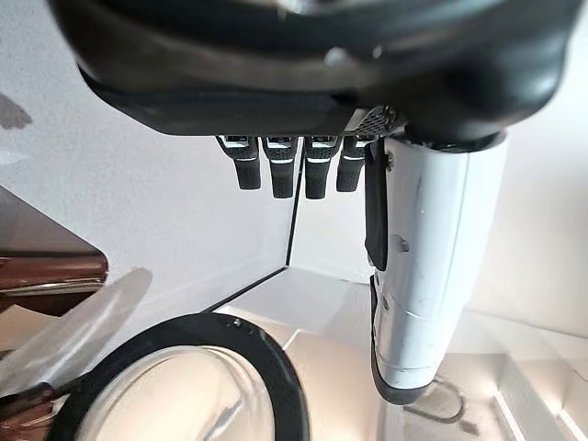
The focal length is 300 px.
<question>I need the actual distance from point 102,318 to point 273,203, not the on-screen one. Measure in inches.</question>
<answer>Just about 36.6 inches.</answer>
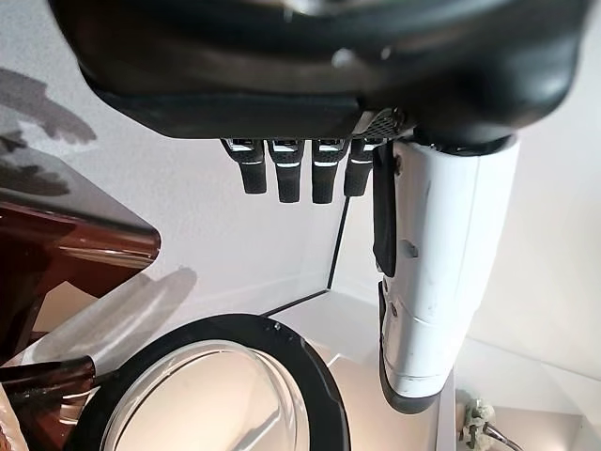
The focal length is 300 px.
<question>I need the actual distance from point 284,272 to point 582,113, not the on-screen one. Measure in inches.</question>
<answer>Just about 53.4 inches.</answer>
